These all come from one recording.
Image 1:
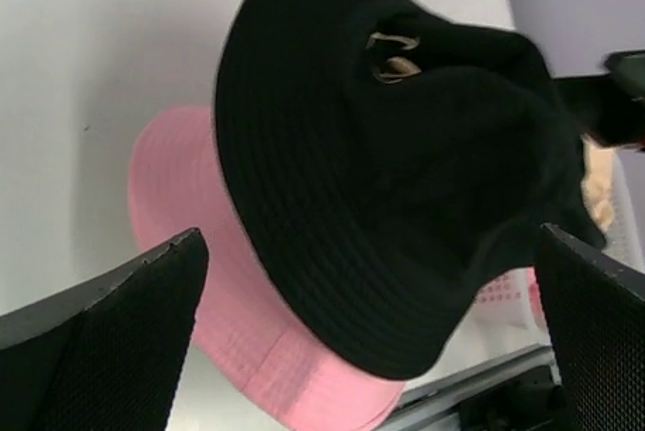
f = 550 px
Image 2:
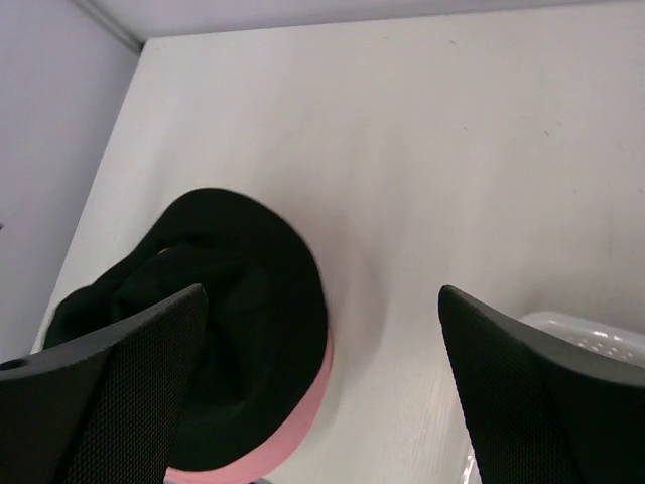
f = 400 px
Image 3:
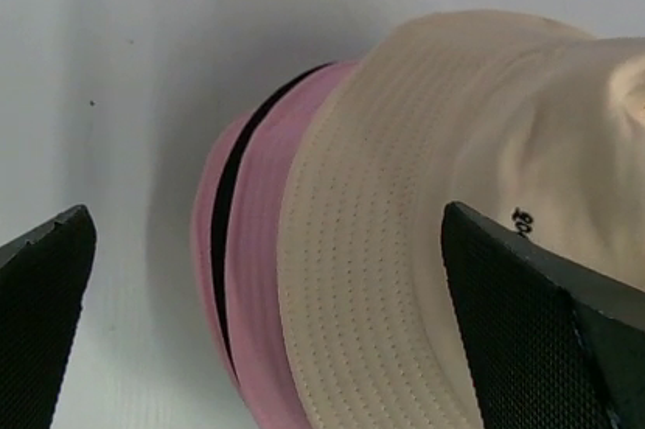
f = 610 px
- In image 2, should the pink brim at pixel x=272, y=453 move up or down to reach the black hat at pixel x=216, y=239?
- Up.
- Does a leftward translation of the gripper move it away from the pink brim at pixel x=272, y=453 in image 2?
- No.
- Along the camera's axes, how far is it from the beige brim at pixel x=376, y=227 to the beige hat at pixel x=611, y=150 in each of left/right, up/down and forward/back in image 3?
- Right 2.8 inches, then up 1.1 inches, then back 1.2 inches.
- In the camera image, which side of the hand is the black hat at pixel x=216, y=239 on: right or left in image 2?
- Left.
